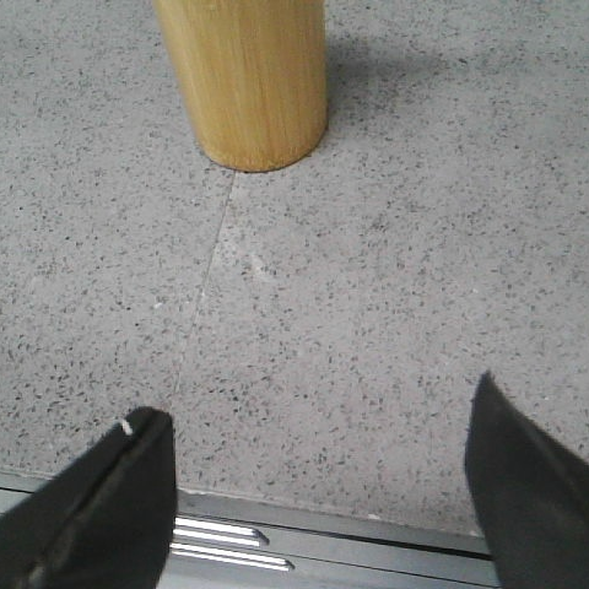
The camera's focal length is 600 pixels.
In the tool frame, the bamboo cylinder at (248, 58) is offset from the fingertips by 30 mm to the left, 69 mm up and 194 mm forward.
